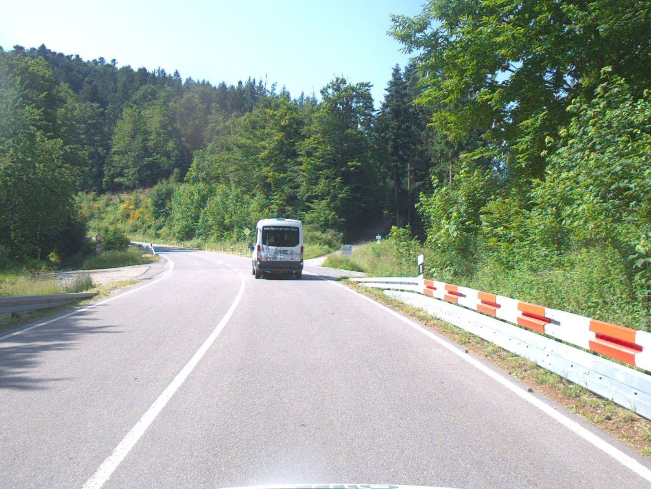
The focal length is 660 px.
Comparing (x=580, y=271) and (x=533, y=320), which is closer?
(x=533, y=320)

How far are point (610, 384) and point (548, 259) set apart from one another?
7242mm

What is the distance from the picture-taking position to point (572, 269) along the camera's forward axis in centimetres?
1234

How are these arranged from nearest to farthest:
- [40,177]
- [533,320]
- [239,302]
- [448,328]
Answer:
[533,320], [448,328], [239,302], [40,177]

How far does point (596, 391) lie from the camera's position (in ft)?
22.4

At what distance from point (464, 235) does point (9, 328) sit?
11.8m

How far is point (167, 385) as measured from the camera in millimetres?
7080

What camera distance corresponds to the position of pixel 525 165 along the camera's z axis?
17.2 metres

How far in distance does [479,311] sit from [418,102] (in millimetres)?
9074

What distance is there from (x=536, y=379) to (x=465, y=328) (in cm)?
399

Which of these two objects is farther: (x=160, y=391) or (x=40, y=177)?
(x=40, y=177)

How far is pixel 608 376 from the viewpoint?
21.9 ft

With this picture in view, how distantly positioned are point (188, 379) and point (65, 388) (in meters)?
1.31

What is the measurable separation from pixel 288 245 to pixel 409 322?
48.0 feet

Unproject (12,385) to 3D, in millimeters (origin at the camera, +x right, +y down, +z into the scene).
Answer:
(-3483, 1498, 7252)

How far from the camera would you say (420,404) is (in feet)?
20.5

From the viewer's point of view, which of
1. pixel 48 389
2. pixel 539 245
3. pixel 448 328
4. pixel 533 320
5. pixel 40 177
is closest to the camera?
pixel 48 389

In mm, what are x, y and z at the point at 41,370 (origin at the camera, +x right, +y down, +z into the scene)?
(-3541, 1494, 8135)

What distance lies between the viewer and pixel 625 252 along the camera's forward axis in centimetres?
1042

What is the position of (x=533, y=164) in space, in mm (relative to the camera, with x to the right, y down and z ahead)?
(6054, -2206, 19266)

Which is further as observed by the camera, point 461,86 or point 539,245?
point 461,86

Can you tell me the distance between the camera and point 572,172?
15.0 metres

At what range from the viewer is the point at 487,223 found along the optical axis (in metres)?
17.9
